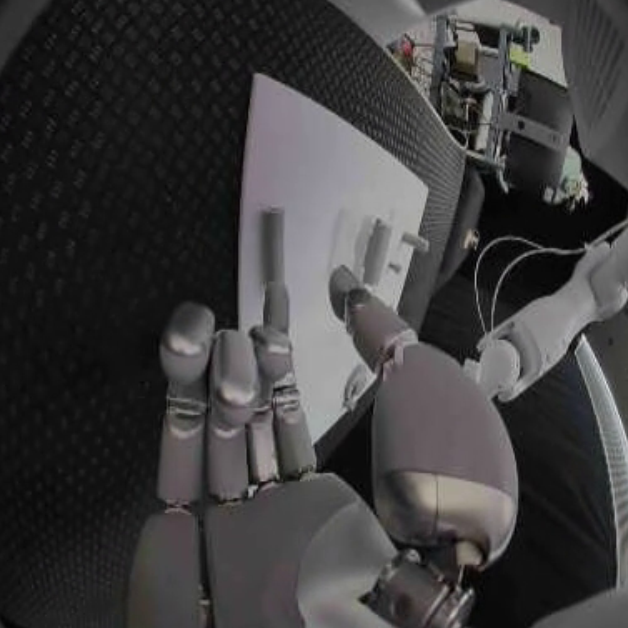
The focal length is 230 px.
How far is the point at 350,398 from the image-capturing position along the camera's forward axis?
1.310 feet

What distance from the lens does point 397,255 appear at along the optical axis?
0.356 metres

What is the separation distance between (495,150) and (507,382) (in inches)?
48.29

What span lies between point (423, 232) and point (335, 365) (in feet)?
1.023

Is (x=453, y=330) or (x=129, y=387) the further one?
(x=453, y=330)

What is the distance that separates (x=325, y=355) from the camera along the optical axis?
0.291m

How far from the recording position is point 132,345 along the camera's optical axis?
0.359ft

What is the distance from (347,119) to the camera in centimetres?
17.7

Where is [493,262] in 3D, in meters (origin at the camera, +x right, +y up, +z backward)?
(2.008, 0.525, -2.051)

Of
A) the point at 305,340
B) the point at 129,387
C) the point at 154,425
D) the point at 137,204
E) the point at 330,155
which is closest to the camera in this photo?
the point at 137,204

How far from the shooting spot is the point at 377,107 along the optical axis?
7.86 inches

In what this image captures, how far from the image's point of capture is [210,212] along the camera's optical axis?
0.412 feet

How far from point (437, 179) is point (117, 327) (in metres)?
0.541

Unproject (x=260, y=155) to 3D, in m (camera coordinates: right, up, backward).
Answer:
(-0.034, 0.082, -0.131)

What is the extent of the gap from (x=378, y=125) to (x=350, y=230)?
0.336 feet

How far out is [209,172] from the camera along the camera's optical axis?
0.115 meters

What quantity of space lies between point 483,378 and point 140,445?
0.469 meters

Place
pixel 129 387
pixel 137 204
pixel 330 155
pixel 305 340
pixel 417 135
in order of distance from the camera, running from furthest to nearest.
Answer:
pixel 417 135
pixel 305 340
pixel 330 155
pixel 129 387
pixel 137 204

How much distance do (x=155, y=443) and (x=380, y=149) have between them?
311mm

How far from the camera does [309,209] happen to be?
0.179 metres

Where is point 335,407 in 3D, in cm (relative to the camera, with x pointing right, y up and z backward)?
(3.9, -13.3, -38.7)

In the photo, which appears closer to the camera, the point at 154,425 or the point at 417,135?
the point at 154,425

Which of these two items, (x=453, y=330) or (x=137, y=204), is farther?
(x=453, y=330)
